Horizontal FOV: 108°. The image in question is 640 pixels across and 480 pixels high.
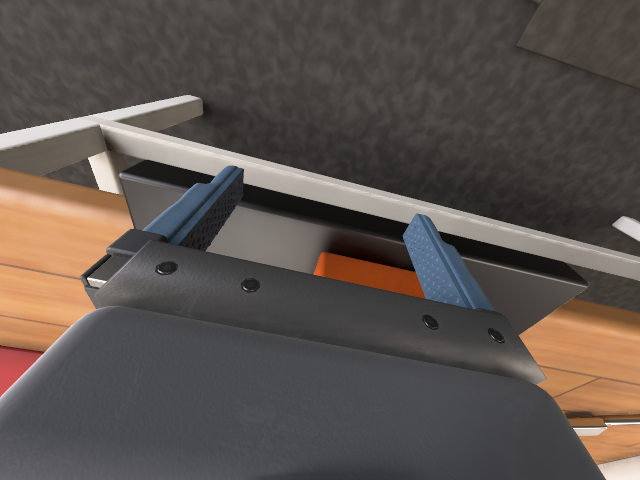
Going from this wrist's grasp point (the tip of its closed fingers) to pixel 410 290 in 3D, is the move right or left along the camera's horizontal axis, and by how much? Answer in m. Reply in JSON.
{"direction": "right", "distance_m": 0.055}

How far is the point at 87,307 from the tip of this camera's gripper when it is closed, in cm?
38.6

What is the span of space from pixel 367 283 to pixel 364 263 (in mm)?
19

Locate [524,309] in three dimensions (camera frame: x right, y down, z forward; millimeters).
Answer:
(181, 62, 206)

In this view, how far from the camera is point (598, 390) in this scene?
15.26 inches

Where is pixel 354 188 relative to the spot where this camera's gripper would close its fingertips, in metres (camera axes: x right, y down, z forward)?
(0.080, -0.105, 0.426)

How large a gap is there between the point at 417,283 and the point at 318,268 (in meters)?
0.072

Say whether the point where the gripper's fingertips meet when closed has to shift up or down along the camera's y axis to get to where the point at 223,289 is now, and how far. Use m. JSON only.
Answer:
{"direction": "down", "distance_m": 0.035}

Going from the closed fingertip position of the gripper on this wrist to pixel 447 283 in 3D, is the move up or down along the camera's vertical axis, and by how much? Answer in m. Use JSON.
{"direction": "down", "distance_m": 0.043}

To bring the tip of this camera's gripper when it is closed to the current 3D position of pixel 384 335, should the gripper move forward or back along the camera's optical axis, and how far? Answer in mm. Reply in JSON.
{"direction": "back", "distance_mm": 93}

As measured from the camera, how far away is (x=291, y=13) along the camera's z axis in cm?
74.8

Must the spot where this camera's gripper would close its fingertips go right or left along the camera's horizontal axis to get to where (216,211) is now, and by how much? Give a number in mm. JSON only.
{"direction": "left", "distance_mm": 54}

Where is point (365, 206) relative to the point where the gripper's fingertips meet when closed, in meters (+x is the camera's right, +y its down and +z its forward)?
(0.111, -0.063, 0.444)

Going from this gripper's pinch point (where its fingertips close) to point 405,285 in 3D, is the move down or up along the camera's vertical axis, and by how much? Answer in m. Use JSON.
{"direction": "down", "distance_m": 0.054}

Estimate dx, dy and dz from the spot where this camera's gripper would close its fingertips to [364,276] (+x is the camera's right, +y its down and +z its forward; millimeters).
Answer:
(24, 48, 7)

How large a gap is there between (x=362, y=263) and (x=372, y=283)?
0.061ft

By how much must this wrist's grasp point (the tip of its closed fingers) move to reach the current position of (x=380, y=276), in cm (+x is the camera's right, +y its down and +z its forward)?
(3.6, 4.8, 1.1)

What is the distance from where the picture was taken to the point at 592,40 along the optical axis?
73.8 cm

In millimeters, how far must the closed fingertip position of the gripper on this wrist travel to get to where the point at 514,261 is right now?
156

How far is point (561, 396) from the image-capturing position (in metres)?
0.409
